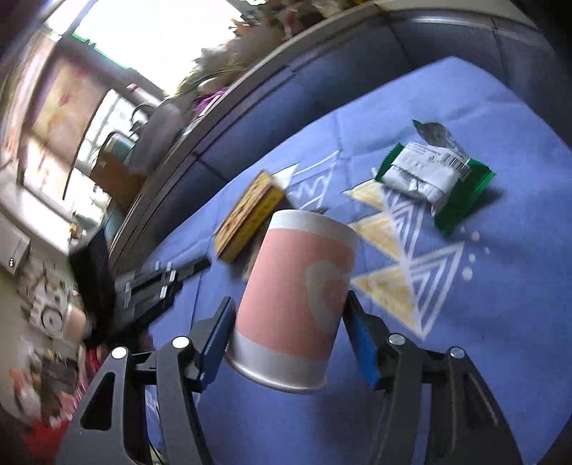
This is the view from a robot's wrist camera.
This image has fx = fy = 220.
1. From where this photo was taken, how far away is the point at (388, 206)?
16.9 cm
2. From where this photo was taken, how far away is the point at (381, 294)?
15.5 cm
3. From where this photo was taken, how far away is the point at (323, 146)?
26.8 cm
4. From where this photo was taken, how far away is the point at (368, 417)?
11.7 cm
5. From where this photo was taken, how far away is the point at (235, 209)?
30.3 cm
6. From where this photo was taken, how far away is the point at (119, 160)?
89.4 cm
